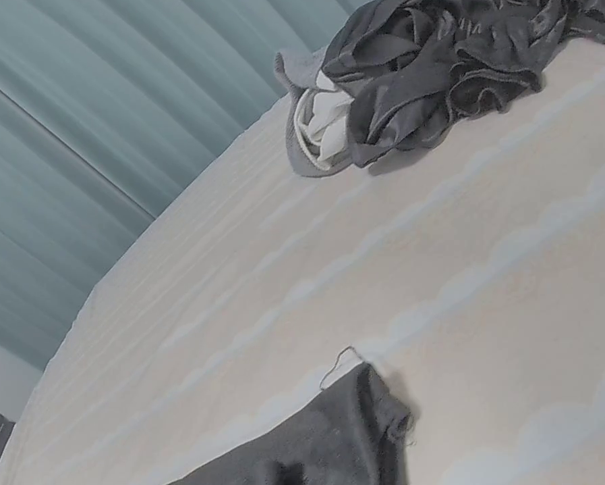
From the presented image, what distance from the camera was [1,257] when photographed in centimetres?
157.7

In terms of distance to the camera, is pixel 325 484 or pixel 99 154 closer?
pixel 325 484

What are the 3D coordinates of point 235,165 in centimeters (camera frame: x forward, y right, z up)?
(80.5, -14.8, 17.7)

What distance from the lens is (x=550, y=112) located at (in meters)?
0.199

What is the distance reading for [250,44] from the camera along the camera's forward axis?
1.326 metres

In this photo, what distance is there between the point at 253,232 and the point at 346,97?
164 mm

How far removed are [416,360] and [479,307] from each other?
1.36 inches

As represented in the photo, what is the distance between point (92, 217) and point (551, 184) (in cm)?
182.2

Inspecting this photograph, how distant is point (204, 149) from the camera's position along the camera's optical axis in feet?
4.904

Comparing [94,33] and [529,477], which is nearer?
[529,477]

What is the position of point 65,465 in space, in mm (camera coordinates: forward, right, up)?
(300, -283, -252)

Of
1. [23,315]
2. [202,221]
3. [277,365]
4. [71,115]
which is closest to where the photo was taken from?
[277,365]

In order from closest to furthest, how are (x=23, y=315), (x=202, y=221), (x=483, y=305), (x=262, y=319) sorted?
(x=483, y=305) → (x=262, y=319) → (x=202, y=221) → (x=23, y=315)

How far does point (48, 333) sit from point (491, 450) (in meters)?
2.502

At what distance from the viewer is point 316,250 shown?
0.855ft

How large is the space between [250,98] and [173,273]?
110.9cm

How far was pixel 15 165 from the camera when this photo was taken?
138.8 cm

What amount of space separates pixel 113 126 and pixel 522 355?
5.432 ft

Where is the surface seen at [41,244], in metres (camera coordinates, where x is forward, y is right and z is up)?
(1.590, -1.376, 0.059)

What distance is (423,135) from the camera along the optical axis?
25.6 centimetres

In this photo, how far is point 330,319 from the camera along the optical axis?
0.194 metres

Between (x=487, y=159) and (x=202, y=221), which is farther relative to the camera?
(x=202, y=221)

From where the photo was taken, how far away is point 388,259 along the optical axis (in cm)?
20.0
